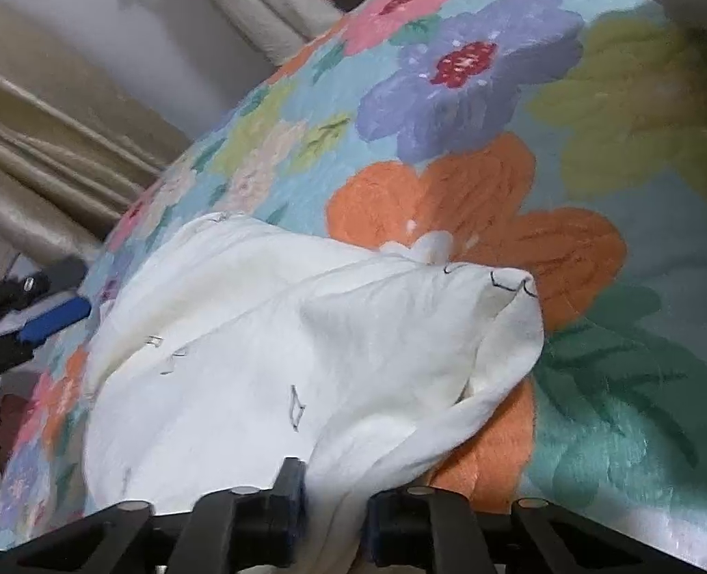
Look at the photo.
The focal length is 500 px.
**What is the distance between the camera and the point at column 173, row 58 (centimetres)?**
I'd say 127.7 centimetres.

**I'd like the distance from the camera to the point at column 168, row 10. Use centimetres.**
Looks like 115.5 centimetres.

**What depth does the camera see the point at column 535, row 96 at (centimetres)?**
21.1 centimetres from the camera.

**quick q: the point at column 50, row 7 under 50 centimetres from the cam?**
No

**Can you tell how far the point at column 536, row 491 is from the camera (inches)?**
The point at column 536, row 491 sits about 4.7 inches away.

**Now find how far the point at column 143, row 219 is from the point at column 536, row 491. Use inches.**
roughly 27.1 inches

